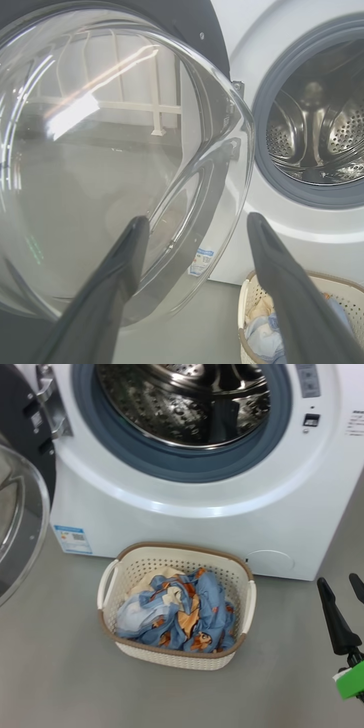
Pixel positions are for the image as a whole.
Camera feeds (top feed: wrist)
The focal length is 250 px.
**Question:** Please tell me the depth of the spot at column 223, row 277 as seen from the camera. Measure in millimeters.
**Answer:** Maybe 637 mm.

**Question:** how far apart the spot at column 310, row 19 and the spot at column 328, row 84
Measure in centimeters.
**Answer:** Roughly 37.0 cm in a straight line.

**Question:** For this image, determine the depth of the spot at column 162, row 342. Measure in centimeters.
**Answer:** Depth: 54.5 cm.

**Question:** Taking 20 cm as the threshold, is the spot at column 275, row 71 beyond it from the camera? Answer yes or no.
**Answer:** yes

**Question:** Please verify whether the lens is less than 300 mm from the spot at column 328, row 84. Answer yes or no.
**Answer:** no

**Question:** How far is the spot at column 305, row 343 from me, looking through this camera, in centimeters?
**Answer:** Close to 5.8 cm.

